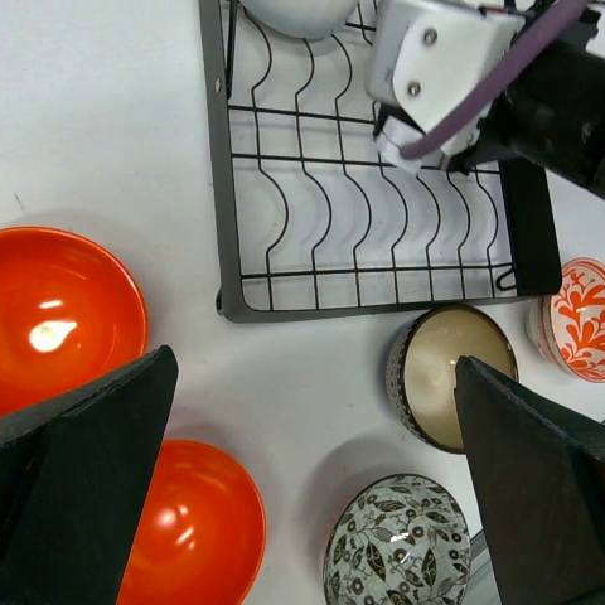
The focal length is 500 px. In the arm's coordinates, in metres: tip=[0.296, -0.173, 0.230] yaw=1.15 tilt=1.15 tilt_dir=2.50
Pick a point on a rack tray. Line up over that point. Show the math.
Rack tray: at (330, 232)
Where the gripper would land: (189, 390)
Error right in the picture ≈ 0.097 m
Error up in the picture ≈ 0.126 m
Picture right, in the arm's axes = (cos(yaw), sin(yaw)) = (cos(1.15), sin(1.15)) = (0.408, 0.913)
Picture up, in the arm's axes = (-sin(yaw), cos(yaw)) = (-0.913, 0.408)
Move = error right · picture right + error up · picture up = 0.097 · (0.408, 0.913) + 0.126 · (-0.913, 0.408) = (-0.075, 0.140) m
Goal = tip + move = (0.296, -0.173) + (-0.075, 0.140) = (0.221, -0.033) m
Distance to move = √((-0.075)² + 0.140²) = 0.159 m
Lined up already (within 0.02 m)? 0.159 ≥ 0.02, so no
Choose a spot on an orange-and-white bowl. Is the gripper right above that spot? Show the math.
Orange-and-white bowl: at (580, 328)
Where the gripper would land: (189, 390)
Error right in the picture ≈ 0.377 m
Error up in the picture ≈ 0.073 m
Picture right, in the arm's axes = (cos(yaw), sin(yaw)) = (cos(1.15), sin(1.15)) = (0.408, 0.913)
Picture up, in the arm's axes = (-sin(yaw), cos(yaw)) = (-0.913, 0.408)
Move = error right · picture right + error up · picture up = 0.377 · (0.408, 0.913) + 0.073 · (-0.913, 0.408) = (0.087, 0.374) m
Goal = tip + move = (0.296, -0.173) + (0.087, 0.374) = (0.383, 0.201) m
Distance to move = √(0.087² + 0.374²) = 0.384 m
Lined up (within 0.02 m)? 0.384 ≥ 0.02, so no
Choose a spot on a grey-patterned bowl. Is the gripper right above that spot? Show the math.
Grey-patterned bowl: at (398, 547)
Where the gripper would land: (189, 390)
Error right in the picture ≈ 0.166 m
Error up in the picture ≈ -0.115 m
Picture right, in the arm's axes = (cos(yaw), sin(yaw)) = (cos(1.15), sin(1.15)) = (0.408, 0.913)
Picture up, in the arm's axes = (-sin(yaw), cos(yaw)) = (-0.913, 0.408)
Move = error right · picture right + error up · picture up = 0.166 · (0.408, 0.913) + (-0.115) · (-0.913, 0.408) = (0.173, 0.105) m
Goal = tip + move = (0.296, -0.173) + (0.173, 0.105) = (0.469, -0.068) m
Distance to move = √(0.173² + 0.105²) = 0.202 m
Lined up (within 0.02 m)? 0.202 ≥ 0.02, so no
